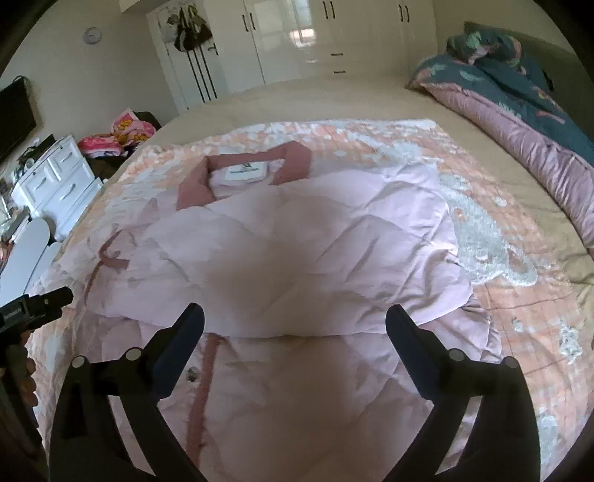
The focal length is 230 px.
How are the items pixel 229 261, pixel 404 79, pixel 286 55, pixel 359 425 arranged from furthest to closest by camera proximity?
pixel 286 55, pixel 404 79, pixel 229 261, pixel 359 425

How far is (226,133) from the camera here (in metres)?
0.586

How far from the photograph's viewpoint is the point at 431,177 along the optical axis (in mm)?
233

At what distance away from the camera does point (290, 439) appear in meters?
0.120

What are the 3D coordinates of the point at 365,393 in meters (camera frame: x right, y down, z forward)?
(0.052, 0.111, 0.136)

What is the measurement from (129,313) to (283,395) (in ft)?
0.609

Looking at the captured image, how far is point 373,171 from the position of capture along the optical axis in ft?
0.832

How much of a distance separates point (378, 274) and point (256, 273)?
102 millimetres

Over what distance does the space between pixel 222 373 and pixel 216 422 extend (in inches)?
1.80

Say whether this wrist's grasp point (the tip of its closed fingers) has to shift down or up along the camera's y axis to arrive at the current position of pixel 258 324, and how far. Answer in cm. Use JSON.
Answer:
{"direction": "down", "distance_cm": 2.8}

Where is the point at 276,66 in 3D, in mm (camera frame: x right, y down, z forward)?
(-200, -1849, 1833)

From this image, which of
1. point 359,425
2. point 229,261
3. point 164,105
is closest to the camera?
point 359,425

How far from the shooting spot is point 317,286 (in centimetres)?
18.3

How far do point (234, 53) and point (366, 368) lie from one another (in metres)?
2.681

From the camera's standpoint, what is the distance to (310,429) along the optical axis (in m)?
0.124

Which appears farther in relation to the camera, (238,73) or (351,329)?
(238,73)

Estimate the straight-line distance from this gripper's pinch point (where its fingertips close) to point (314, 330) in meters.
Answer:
0.053

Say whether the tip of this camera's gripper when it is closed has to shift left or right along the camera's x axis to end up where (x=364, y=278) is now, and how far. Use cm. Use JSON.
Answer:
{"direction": "right", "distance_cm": 5.5}

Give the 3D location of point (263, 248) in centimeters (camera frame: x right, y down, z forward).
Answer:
(-3.0, 0.4, 21.2)

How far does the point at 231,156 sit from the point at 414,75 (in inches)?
40.16

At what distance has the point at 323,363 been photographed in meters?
0.159

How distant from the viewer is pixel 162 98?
2.206 meters

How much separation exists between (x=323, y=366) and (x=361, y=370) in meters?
0.030

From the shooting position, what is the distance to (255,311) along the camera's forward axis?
17.2cm

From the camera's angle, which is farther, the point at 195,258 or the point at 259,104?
the point at 259,104

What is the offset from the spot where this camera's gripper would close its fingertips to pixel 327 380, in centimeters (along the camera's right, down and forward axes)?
(2.3, 6.7, 2.0)

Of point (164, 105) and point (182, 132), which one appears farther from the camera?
point (164, 105)
